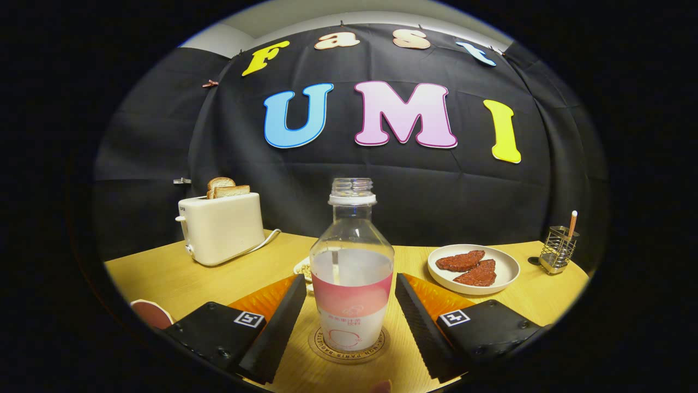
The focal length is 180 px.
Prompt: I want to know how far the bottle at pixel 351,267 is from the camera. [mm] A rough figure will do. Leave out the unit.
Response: 101

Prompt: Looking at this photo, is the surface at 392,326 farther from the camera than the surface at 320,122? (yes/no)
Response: No.

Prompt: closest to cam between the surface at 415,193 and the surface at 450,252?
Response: surface at 450,252

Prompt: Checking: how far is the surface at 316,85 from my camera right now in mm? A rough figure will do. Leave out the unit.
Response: 533

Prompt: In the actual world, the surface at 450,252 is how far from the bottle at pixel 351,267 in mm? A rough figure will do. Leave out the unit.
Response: 345

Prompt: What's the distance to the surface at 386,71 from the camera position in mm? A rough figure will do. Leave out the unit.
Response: 478

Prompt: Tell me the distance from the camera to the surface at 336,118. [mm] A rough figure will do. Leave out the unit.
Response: 538

